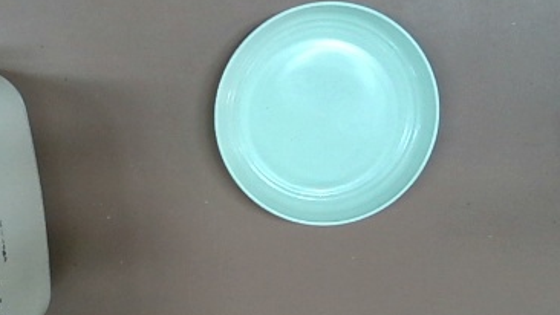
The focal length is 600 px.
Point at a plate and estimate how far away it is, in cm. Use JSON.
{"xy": [328, 95], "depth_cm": 53.6}
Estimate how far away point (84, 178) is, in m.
0.551
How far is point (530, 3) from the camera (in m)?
0.534
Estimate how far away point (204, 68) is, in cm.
53.6
